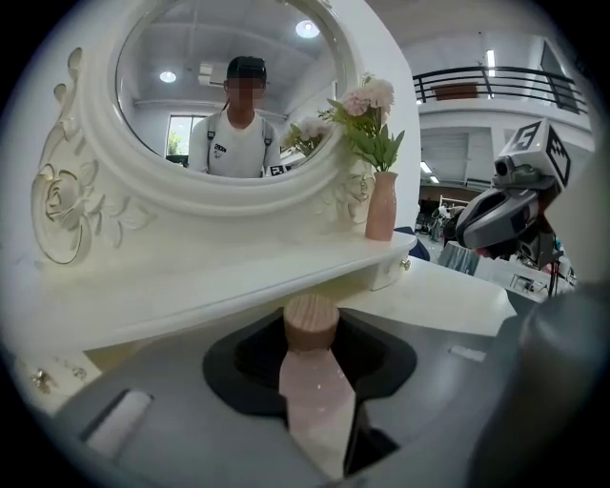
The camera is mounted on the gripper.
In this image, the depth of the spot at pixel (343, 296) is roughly 9.2 inches.
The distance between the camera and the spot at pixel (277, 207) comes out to 8.0 inches.
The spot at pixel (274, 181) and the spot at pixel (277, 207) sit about 1.5 inches from each other.
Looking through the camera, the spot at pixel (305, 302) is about 3.4 inches away.
